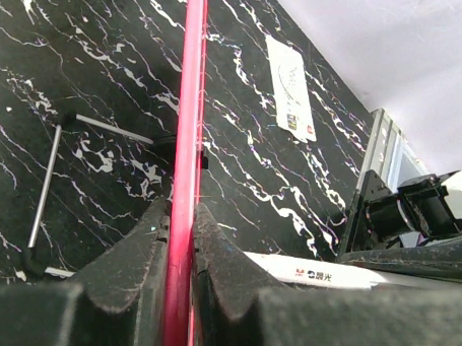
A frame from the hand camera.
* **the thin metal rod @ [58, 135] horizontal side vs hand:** Left.
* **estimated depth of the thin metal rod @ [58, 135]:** 405 mm.
